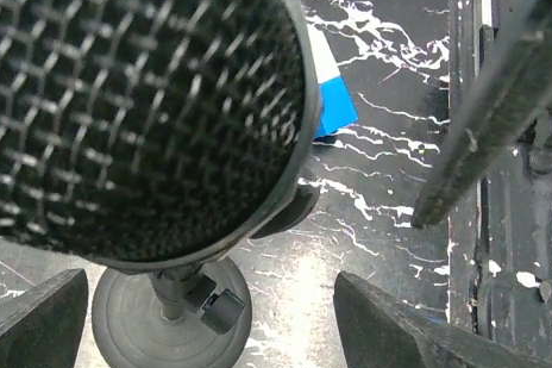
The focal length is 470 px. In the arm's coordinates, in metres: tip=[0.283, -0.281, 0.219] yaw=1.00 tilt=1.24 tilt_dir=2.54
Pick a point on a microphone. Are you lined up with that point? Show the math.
Microphone: pixel (162, 79)
Where the gripper would land if lowered vertically: (186, 348)
Error right in the picture ≈ -0.015 m
Error up in the picture ≈ 0.008 m
Picture right, in the arm's axes = (cos(yaw), sin(yaw)) = (cos(1.00), sin(1.00)) = (0.540, 0.841)
Picture up, in the arm's axes = (-sin(yaw), cos(yaw)) = (-0.841, 0.540)
Move = error right × picture right + error up × picture up = -0.015 × (0.540, 0.841) + 0.008 × (-0.841, 0.540) = (-0.015, -0.008) m
New position = tip + move = (0.283, -0.281) + (-0.015, -0.008) = (0.268, -0.289) m
Distance to move = √((-0.015)² + (-0.008)²) = 0.017 m
Lined up (within 0.02 m)? 0.017 < 0.02, so yes
